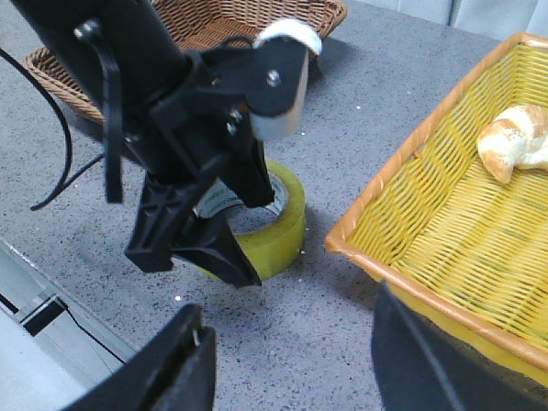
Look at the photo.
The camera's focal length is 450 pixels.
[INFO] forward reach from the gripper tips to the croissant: 0.324 m.
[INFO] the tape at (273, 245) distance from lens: 0.354 m.
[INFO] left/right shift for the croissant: 0.220 m right.
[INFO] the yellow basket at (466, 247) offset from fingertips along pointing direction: 0.254 m.
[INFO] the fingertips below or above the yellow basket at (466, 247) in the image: Below.
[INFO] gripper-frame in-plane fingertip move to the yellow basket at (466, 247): 0.152 m right / 0.095 m down.
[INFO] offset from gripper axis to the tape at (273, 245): 0.011 m left / 0.080 m down.
